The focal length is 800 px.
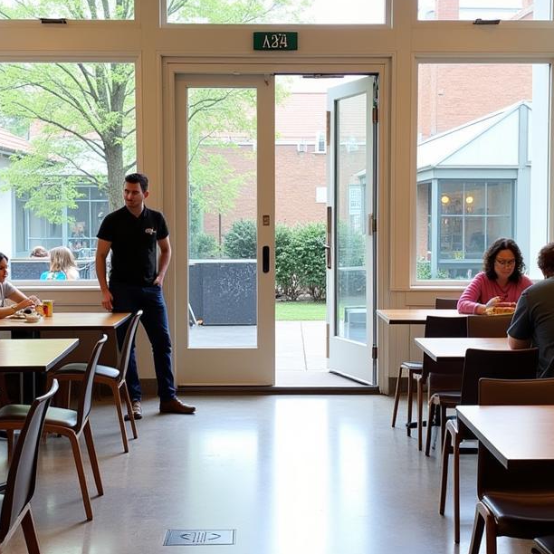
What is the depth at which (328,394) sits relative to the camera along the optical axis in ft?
21.6

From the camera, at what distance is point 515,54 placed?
641 cm

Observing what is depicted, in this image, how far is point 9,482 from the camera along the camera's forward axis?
2.51 meters

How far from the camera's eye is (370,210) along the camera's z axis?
661 cm

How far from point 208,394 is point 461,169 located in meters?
2.79

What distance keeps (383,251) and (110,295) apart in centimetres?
222

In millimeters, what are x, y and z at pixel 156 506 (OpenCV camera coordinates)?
(-604, 1146, 4029)

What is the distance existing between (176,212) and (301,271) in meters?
8.36

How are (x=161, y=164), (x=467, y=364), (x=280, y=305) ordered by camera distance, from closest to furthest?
(x=467, y=364), (x=161, y=164), (x=280, y=305)

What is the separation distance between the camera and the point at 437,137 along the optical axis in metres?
6.54

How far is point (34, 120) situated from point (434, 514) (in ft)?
14.8

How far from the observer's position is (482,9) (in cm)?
645

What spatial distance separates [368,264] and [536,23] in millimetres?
2375

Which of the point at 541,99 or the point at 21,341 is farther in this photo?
the point at 541,99

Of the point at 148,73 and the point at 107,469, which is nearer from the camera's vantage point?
the point at 107,469

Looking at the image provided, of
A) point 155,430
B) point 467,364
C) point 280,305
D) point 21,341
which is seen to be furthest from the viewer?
point 280,305

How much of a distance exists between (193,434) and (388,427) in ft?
4.42

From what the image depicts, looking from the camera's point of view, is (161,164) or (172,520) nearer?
(172,520)

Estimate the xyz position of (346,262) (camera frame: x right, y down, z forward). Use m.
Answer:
(0.60, -0.12, 6.90)

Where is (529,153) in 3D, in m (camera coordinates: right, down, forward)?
(2.12, -1.04, 6.67)

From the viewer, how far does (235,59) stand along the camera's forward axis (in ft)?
21.0

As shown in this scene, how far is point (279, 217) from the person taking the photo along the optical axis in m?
12.6

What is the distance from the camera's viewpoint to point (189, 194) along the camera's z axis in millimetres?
6555
